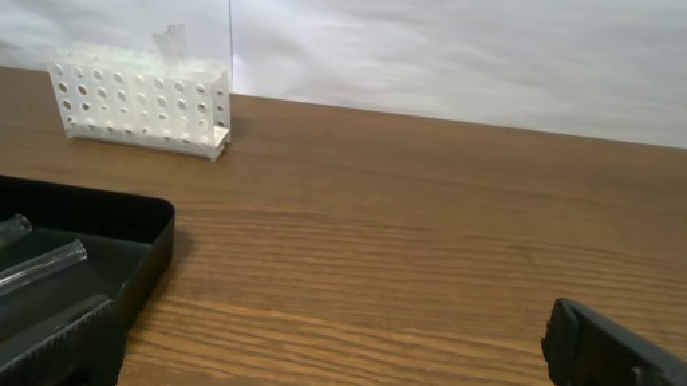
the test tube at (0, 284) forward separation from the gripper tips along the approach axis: 166 millimetres
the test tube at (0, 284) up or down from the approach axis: down
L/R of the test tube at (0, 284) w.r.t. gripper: left
